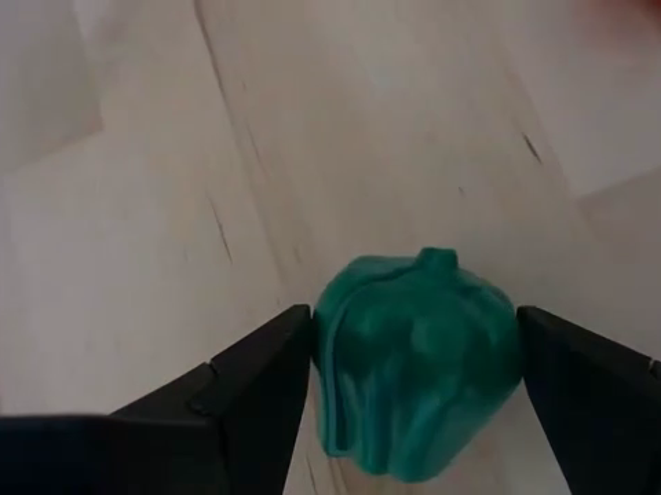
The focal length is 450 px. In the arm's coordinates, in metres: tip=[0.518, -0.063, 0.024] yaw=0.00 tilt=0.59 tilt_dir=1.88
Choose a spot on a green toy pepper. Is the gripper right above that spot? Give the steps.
Green toy pepper: pixel (415, 360)
Spot straight below the gripper: (414, 329)
Gap right in the image ≈ 0.002 m
Gap up in the image ≈ -0.007 m
Image right, in the arm's axes = (cos(yaw), sin(yaw)) = (cos(0.00), sin(0.00)) = (1.000, 0.000)
Image up, in the arm's axes = (-sin(yaw), cos(yaw)) = (0.000, 1.000)
Move = gap right · image right + gap up · image up = 0.002 · (1.000, 0.000) + (-0.007) · (0.000, 1.000) = (0.002, -0.007) m
Goal = tip + move = (0.518, -0.063) + (0.002, -0.007) = (0.520, -0.070) m
Length of the move = √(0.002² + (-0.007)²) = 0.007 m
Lined up (within 0.02 m)? 0.007 < 0.02, so yes
